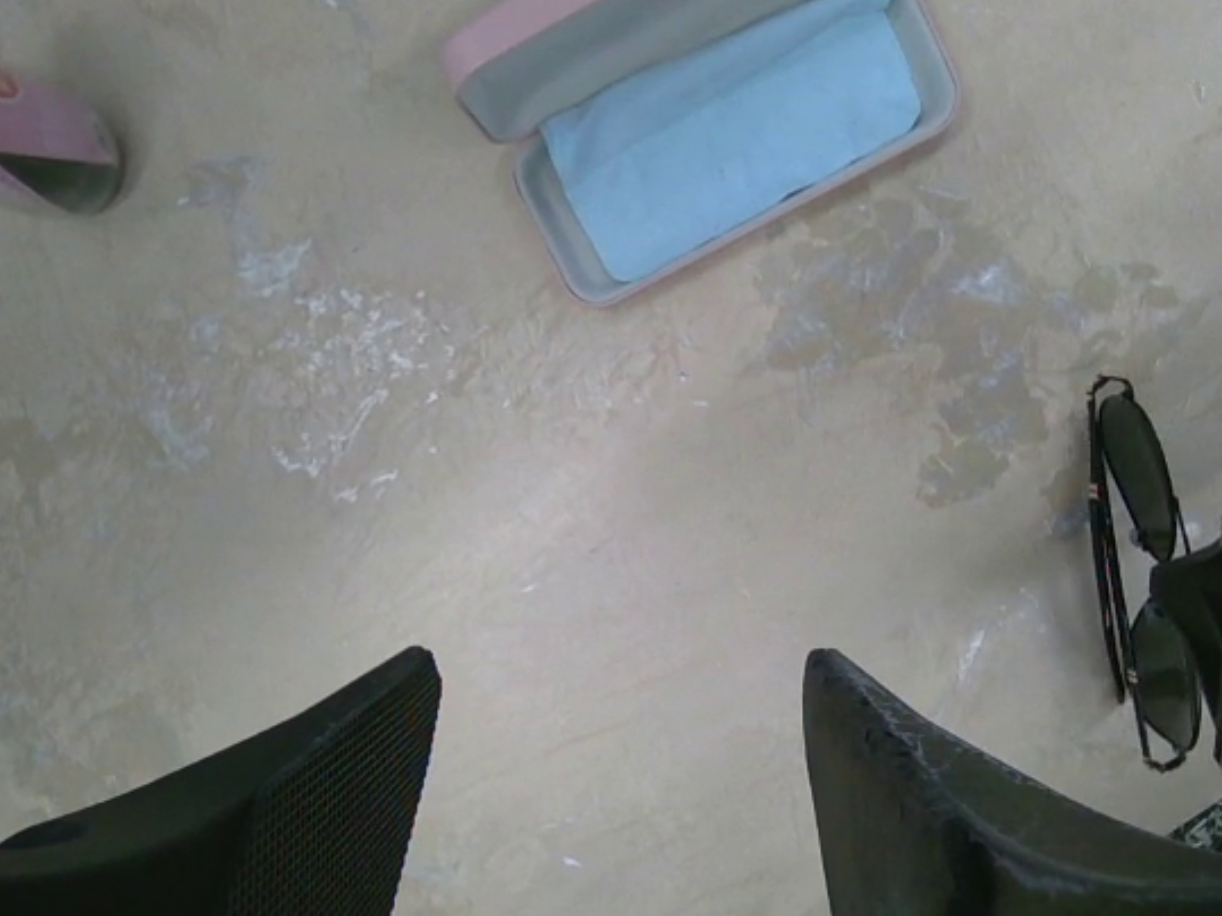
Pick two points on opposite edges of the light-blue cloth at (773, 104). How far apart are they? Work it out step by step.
Real span ≈ 13.6 cm
Endpoints: (576, 210), (895, 39)
Span in pixels = √((895 − 576)² + (210 − 39)²) = 362 px
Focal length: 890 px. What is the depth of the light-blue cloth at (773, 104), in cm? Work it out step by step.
Depth = focal length × real span ÷ span in pixels = 890 × 13.6 ÷ 362 = 33.4 cm
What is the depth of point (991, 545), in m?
0.361
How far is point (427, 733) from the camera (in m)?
0.139
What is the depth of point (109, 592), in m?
0.375
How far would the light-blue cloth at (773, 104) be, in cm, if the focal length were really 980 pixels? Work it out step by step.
Depth = focal length × real span ÷ span in pixels = 980 × 13.6 ÷ 362 = 36.8 cm
